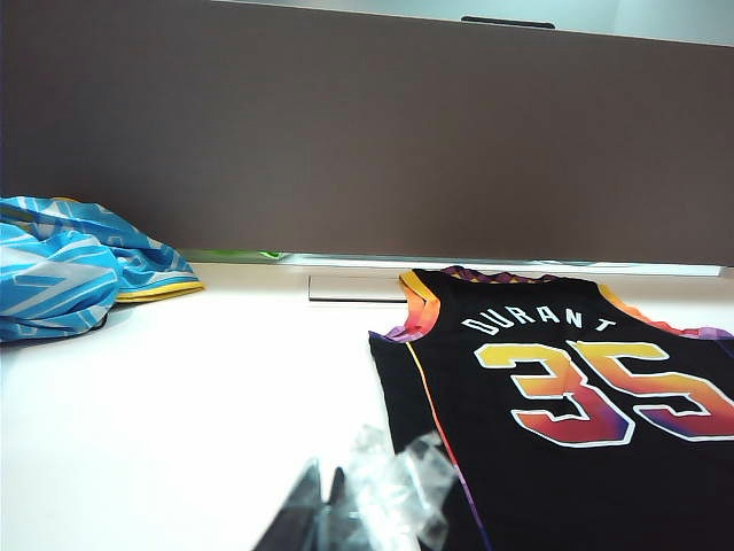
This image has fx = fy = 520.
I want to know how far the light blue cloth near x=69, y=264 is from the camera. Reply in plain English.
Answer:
It's 522 mm away.
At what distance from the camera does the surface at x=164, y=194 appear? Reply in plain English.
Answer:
Depth: 704 mm.
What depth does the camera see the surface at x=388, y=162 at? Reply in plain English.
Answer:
Looks like 715 mm.
